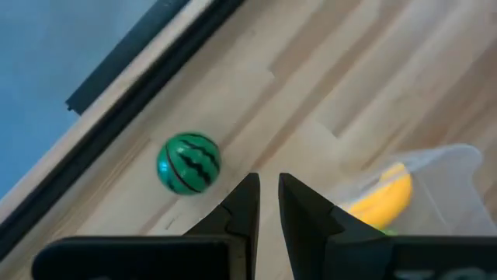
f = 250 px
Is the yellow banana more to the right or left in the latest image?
Right
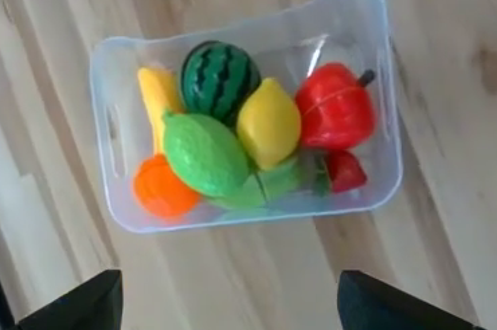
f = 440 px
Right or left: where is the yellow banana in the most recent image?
Left
